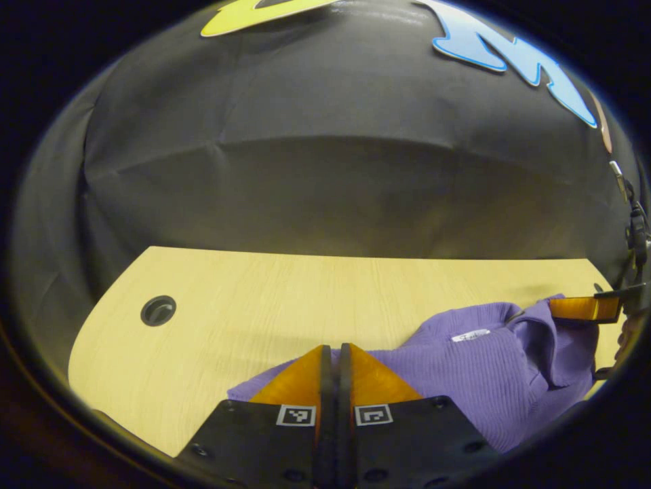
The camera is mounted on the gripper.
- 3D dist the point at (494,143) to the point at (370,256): 28.0 cm
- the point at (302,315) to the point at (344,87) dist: 30.9 cm
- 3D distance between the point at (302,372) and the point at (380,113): 29.0 cm
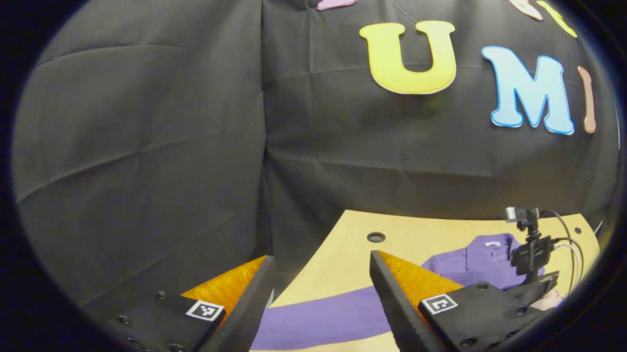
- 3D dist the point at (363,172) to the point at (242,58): 84.8 cm
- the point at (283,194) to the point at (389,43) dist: 93.0 cm
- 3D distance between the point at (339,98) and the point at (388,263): 77.5 cm
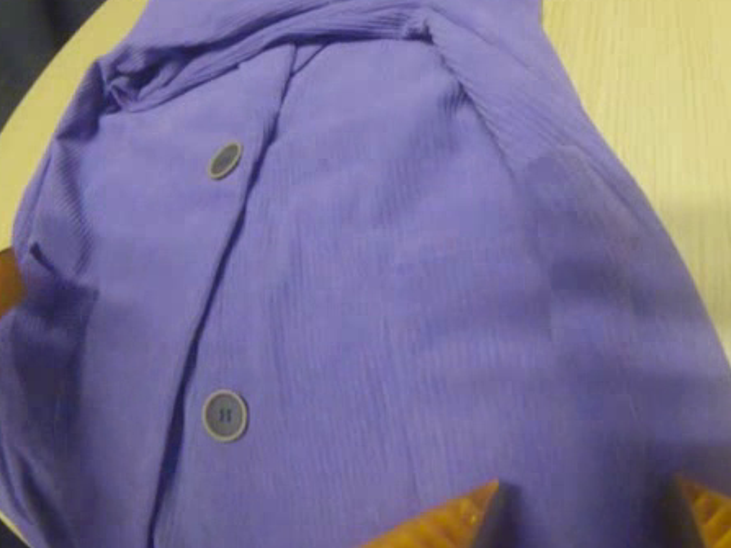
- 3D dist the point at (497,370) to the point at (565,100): 11.5 cm
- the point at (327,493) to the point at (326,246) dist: 10.2 cm
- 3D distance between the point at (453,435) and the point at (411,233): 8.2 cm
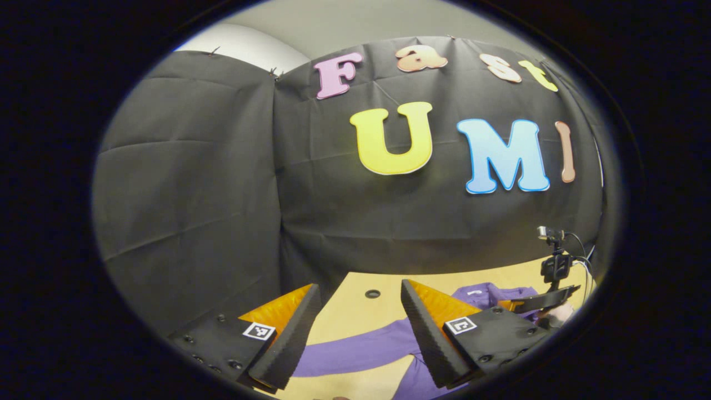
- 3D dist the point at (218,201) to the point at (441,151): 104.1 cm
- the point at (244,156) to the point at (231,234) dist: 48.8 cm
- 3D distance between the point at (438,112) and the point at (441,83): 21.4 cm
